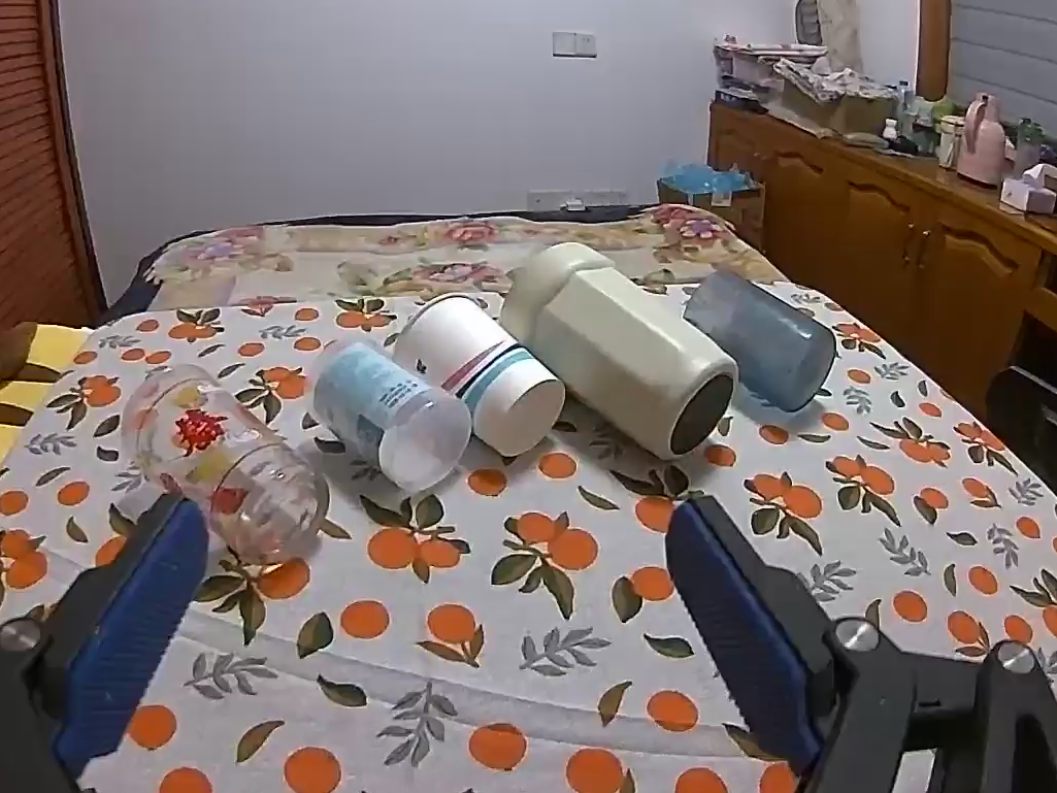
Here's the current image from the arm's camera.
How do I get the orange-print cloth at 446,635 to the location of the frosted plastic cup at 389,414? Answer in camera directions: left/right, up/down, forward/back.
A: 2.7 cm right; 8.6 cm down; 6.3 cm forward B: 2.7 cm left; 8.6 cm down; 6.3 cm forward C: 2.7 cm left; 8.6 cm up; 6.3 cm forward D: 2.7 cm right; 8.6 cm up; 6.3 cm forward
C
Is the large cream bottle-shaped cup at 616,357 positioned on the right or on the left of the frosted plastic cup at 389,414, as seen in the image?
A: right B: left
A
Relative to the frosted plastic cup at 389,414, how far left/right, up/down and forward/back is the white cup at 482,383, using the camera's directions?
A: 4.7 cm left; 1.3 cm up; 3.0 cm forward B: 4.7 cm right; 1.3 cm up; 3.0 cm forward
B
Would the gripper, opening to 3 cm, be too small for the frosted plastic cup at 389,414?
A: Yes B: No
A
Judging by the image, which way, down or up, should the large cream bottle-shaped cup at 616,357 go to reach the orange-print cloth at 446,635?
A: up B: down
B
